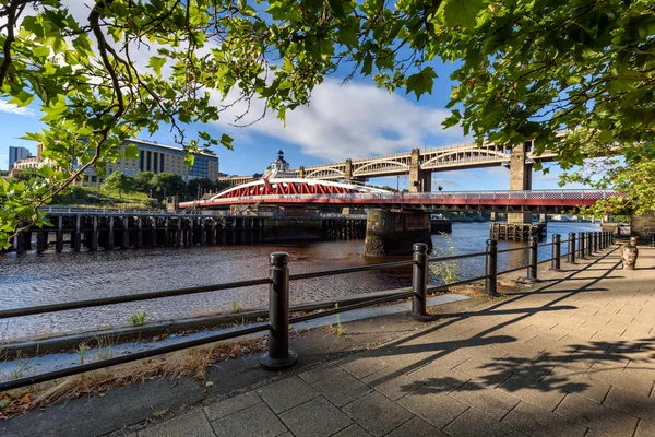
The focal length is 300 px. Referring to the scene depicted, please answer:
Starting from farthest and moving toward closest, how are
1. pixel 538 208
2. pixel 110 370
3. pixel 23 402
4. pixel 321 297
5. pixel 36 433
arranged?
1. pixel 538 208
2. pixel 321 297
3. pixel 110 370
4. pixel 23 402
5. pixel 36 433

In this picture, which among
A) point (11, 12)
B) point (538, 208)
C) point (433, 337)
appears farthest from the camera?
point (538, 208)

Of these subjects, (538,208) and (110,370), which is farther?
(538,208)

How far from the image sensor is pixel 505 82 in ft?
11.5

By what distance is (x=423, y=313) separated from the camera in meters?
4.46

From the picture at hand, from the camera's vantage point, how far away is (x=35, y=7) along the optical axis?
191 cm

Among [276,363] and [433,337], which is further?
[433,337]

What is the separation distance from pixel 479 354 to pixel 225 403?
2.63 m

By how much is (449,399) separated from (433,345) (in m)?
1.07

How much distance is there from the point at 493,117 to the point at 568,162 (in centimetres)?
308

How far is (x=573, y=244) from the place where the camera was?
35.2 ft

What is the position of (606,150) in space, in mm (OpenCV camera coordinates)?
(6357, -1555, 6879)

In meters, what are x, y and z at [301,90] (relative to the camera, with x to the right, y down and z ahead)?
(-0.32, -1.58, 3.71)

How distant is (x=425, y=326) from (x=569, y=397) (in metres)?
1.80

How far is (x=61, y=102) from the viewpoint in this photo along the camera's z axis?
2.36 m

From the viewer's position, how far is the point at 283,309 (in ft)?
9.82

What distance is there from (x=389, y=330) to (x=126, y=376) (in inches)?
116

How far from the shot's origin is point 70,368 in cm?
217

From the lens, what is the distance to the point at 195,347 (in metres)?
3.50

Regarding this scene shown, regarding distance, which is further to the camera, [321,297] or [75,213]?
[75,213]

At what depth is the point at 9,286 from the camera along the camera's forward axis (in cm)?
1540

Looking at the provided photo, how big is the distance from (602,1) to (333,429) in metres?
3.39

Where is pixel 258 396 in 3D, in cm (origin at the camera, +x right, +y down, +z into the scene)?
(-57, 145, 247)
